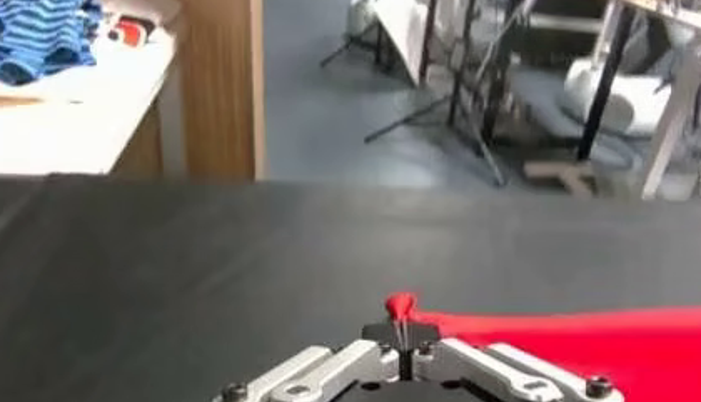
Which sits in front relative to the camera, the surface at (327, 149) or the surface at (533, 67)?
the surface at (327, 149)
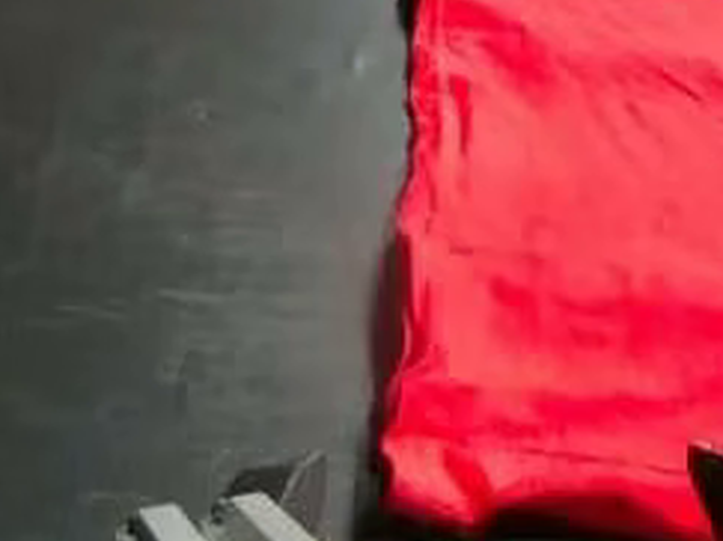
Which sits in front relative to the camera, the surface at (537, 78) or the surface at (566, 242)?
the surface at (566, 242)
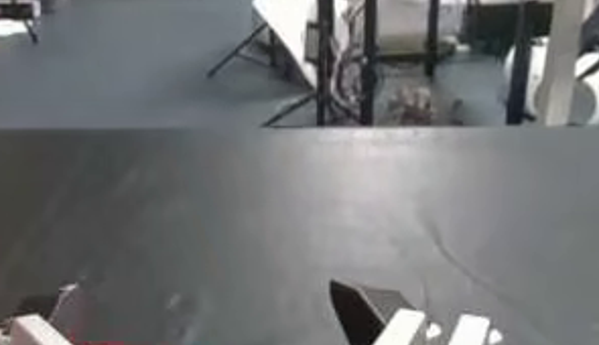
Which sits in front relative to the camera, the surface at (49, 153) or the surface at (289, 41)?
the surface at (49, 153)
